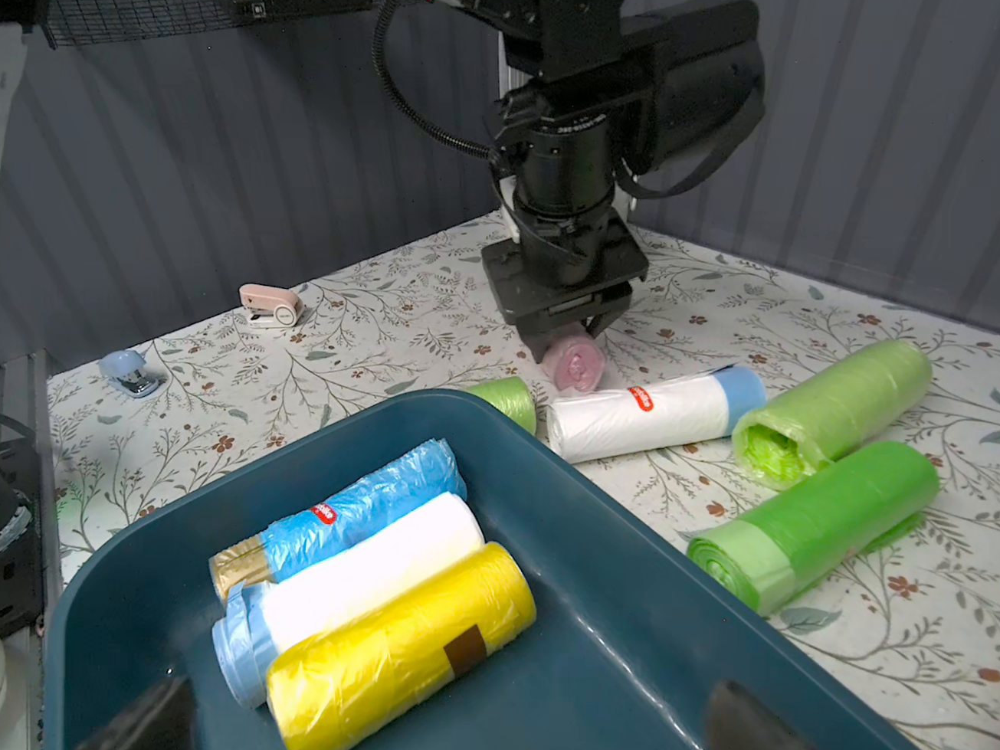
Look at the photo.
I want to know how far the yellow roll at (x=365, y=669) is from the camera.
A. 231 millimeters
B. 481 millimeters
A

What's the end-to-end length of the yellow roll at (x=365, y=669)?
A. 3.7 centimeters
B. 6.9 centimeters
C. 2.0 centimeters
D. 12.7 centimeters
D

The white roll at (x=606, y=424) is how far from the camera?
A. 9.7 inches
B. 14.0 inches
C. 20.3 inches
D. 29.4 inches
B

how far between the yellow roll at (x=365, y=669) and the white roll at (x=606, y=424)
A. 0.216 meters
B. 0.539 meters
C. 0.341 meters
A

